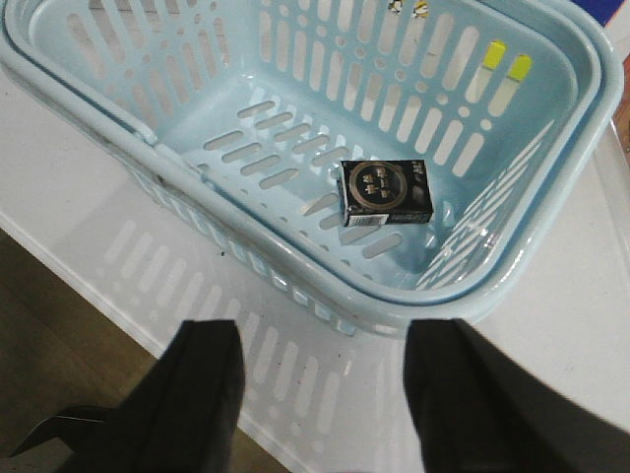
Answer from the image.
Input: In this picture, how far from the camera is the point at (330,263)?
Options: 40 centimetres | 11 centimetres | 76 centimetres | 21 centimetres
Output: 21 centimetres
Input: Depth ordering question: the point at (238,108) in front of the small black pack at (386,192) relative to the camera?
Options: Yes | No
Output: No
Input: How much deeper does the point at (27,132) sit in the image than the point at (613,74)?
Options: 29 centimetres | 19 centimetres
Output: 19 centimetres
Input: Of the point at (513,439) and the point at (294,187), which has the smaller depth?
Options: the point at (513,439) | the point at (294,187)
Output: the point at (513,439)
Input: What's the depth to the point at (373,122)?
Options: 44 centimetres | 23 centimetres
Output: 44 centimetres
